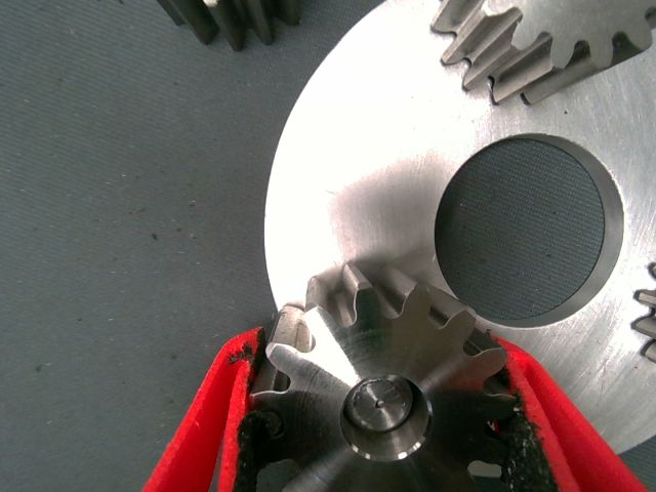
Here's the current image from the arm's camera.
* **farther of the point at (165, 105) and the point at (419, 381):** the point at (165, 105)
* **distance from camera to the point at (42, 179):** 11 cm
* **the point at (554, 195) distance from lens:** 11 cm
* **real distance the point at (42, 179) to the point at (263, 230):** 6 cm
* **dist the point at (554, 195) to the point at (82, 128):** 13 cm
